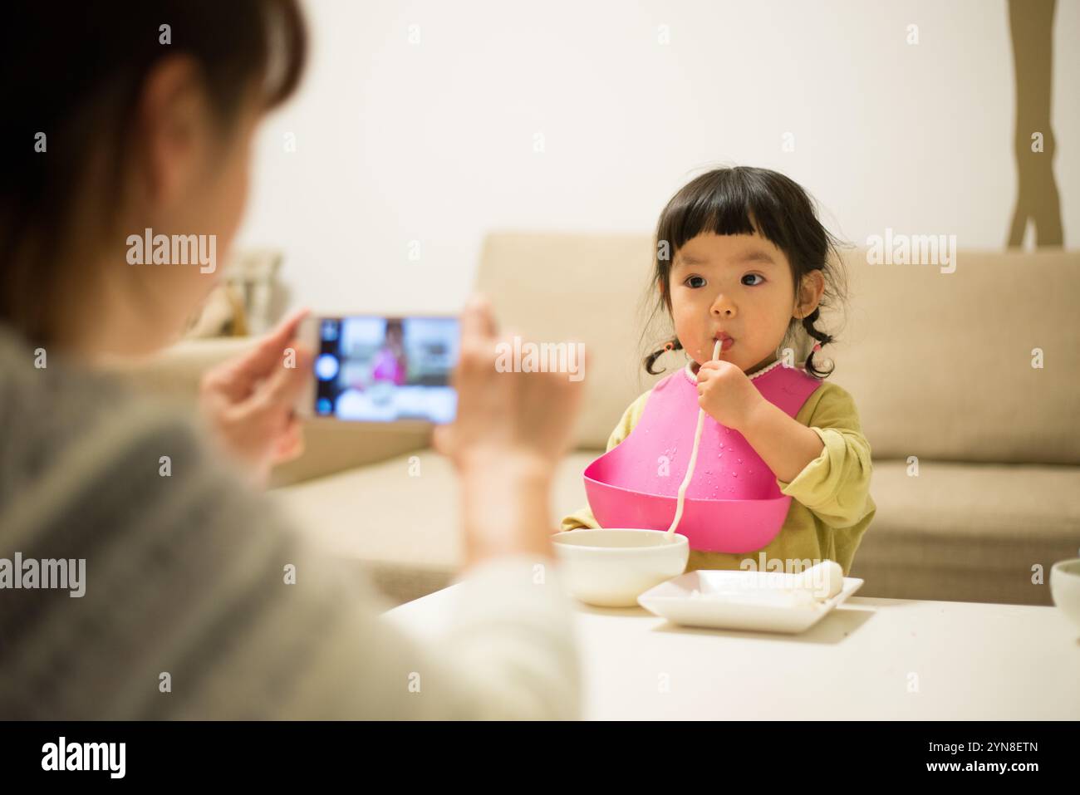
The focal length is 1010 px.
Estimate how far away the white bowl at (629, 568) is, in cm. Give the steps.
Edges: (559, 563), (687, 563)
True size ≈ 12.1 cm
Size in pixels = 687 - 559 = 128 px
Depth = focal length · true size / size in pixels = 1010 · 12.1 / 128 = 95.5 cm
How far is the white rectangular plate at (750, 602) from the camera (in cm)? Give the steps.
Edges: (645, 593), (837, 607)
True size ≈ 16.7 cm
Size in pixels = √((837 - 645)² + (607 - 593)²) = 193 px
Depth = focal length · true size / size in pixels = 1010 · 16.7 / 193 = 87.4 cm
